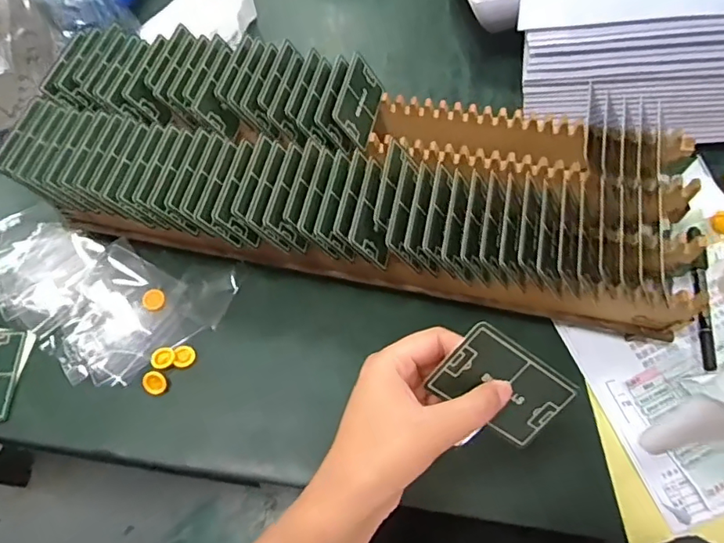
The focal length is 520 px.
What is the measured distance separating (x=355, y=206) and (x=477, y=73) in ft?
1.009

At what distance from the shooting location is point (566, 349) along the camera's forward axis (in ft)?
1.531

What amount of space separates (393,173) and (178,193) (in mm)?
177

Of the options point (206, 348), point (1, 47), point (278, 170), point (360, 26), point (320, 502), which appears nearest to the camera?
point (320, 502)

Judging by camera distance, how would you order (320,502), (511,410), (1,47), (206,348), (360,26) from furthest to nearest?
(360,26) > (1,47) > (206,348) > (511,410) > (320,502)

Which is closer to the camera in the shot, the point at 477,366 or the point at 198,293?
the point at 477,366

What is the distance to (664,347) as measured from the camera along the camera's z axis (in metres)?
0.461

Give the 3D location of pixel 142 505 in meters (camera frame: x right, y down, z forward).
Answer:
(-0.464, 0.494, 1.098)

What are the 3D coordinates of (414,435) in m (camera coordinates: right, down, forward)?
(0.028, 0.089, 0.283)

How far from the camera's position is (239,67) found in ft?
1.609

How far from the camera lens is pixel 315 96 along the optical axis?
46.9cm

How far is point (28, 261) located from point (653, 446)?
56.5cm

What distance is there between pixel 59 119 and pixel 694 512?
24.46 inches

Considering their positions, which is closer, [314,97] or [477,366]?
[477,366]

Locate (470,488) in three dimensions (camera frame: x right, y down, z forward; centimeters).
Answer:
(8.7, 17.4, 42.0)

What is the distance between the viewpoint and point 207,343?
0.486 m

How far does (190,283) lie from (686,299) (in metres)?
0.425

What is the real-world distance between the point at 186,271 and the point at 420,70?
359mm

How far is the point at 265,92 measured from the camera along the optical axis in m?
0.472

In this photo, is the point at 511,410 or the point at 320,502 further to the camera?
the point at 511,410

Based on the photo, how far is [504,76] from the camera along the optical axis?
2.017 ft

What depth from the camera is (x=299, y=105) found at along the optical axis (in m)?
0.466

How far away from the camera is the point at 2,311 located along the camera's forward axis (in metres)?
0.501
